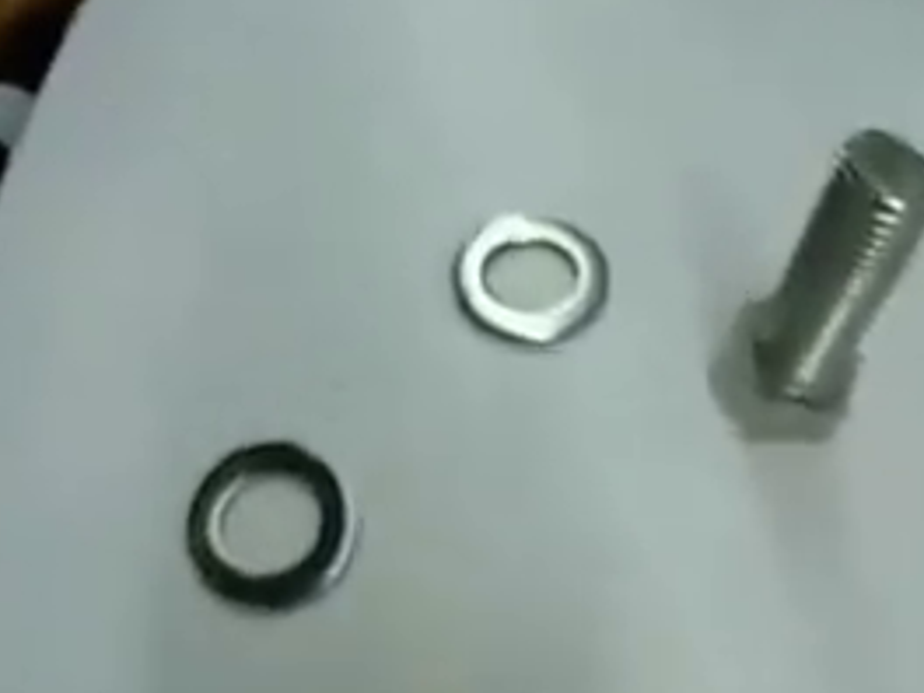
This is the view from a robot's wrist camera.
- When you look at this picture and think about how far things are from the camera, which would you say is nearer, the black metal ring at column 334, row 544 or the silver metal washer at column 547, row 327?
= black metal ring
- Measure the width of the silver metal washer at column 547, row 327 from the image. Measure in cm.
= 3.5
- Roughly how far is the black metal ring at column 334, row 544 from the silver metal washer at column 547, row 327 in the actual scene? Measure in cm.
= 6.7
